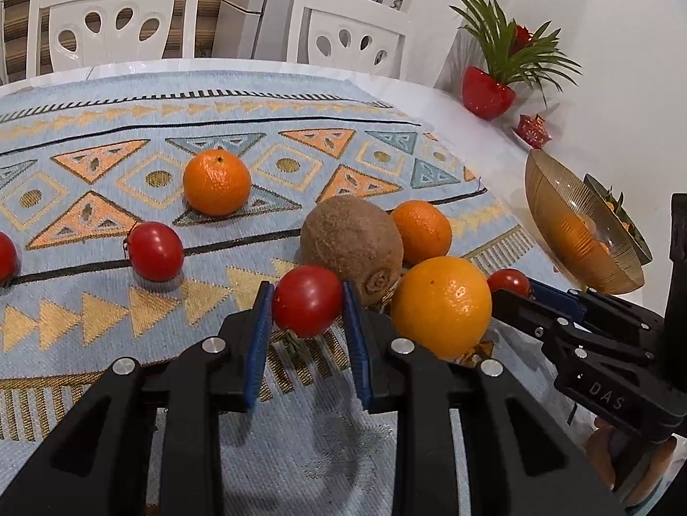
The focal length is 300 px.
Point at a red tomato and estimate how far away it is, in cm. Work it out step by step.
Pixel: (310, 295)
Endpoints: (301, 337), (313, 265)
Size in the image = √((313 − 301)² + (337 − 265)²) = 73 px
True size ≈ 2.9 cm
Depth = focal length × true size / size in the image = 300 × 2.9 / 73 = 11.9 cm
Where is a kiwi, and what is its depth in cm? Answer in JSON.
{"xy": [348, 236], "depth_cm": 13.1}
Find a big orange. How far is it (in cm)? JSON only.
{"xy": [442, 302], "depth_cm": 12.2}
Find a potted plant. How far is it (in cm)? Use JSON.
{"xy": [518, 54], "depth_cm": 51.2}
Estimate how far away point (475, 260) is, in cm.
21.5
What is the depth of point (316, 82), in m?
0.43
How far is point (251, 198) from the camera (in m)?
0.20
